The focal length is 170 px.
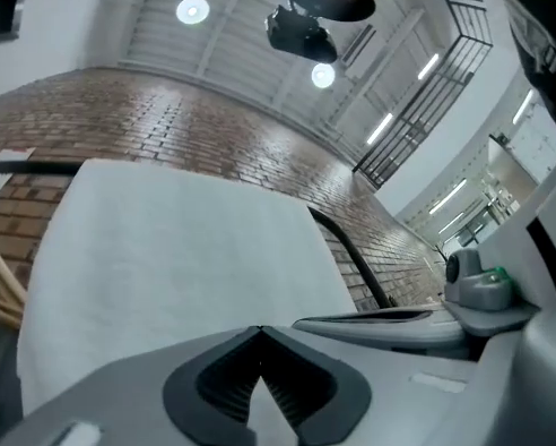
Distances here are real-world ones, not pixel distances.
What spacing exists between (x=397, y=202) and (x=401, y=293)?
2634mm

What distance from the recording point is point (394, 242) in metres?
1.715

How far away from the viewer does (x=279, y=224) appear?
278mm

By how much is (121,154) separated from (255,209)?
643mm

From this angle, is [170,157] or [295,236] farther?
[170,157]

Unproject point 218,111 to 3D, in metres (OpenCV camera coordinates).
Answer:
(-0.584, -1.182, 1.592)

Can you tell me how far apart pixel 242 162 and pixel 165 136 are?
42.6 cm

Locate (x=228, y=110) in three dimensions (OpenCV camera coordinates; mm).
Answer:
(-556, -1377, 1861)

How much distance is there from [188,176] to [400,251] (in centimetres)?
204.2

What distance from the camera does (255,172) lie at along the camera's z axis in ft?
3.018

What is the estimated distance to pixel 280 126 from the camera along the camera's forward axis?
110.15 inches

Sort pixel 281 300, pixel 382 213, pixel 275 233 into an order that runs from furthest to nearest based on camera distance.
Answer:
pixel 382 213 → pixel 275 233 → pixel 281 300

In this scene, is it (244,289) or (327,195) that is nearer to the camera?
(244,289)

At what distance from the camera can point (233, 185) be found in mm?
283

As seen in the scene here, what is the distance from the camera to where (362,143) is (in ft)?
16.389

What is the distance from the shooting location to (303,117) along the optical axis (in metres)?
4.097

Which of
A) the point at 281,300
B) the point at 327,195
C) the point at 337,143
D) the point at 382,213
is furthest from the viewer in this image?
the point at 337,143

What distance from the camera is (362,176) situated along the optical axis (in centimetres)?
393.7

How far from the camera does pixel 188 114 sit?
43.44 inches

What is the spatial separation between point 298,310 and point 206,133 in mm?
1157

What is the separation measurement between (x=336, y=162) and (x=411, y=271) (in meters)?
2.267

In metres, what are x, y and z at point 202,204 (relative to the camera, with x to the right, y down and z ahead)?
(-0.100, -0.027, 0.217)
